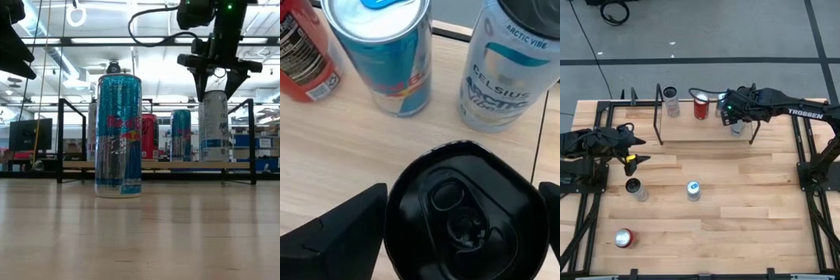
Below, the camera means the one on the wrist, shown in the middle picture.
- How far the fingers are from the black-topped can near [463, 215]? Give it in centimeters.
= 1.9
